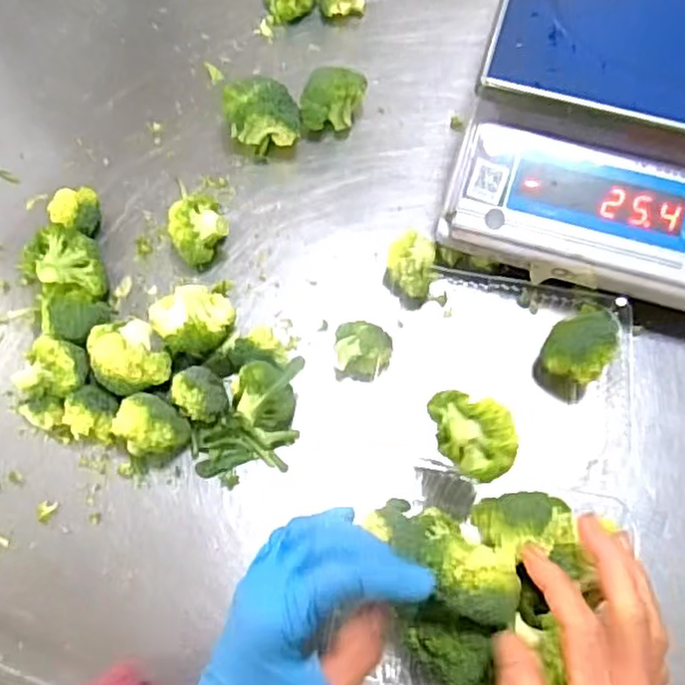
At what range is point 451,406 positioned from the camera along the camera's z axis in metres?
0.435

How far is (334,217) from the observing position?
583mm

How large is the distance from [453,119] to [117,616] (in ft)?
1.520

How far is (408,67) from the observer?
63.8 centimetres

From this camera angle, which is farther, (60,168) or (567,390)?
(60,168)

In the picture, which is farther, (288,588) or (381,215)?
(381,215)

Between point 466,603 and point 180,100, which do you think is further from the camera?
point 180,100

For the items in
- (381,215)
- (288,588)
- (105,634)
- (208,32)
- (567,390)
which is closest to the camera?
(288,588)

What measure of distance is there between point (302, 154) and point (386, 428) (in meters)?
0.252

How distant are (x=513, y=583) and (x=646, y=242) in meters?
0.270

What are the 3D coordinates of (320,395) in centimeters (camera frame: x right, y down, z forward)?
(-1.7, 3.9, 52.3)

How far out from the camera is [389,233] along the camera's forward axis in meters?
0.572

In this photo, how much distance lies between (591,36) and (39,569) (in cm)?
53.8

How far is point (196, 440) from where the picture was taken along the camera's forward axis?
50.2cm

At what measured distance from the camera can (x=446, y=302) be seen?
54.5 cm

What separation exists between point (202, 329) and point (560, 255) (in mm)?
264

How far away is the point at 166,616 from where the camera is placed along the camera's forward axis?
464 millimetres

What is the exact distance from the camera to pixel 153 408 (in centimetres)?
48.3

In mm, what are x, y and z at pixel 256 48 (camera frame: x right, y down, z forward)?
(-79, -270, 650)

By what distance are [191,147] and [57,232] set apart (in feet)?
0.473

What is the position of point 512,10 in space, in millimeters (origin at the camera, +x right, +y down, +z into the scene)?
(124, -243, 517)

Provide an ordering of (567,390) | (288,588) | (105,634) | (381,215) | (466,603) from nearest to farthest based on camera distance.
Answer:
(288,588), (466,603), (105,634), (567,390), (381,215)

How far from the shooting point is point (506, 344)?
54.1 cm
